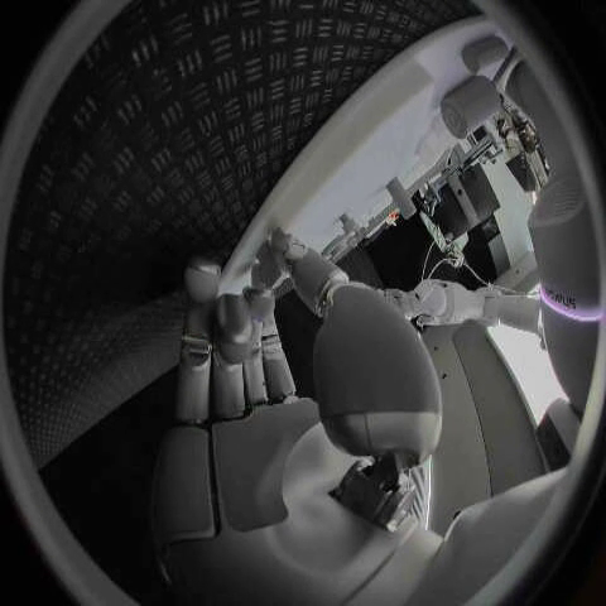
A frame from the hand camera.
Of the two, the surface at (182, 186) and the surface at (325, 163), the farther is the surface at (325, 163).
Of the two, the surface at (226, 283) and the surface at (270, 163), the farther is the surface at (226, 283).
From the surface at (173, 270) to the surface at (325, 163) it is 9 centimeters.
The segment joining the surface at (182, 186) and the surface at (355, 158) has a length of 8 centimeters.
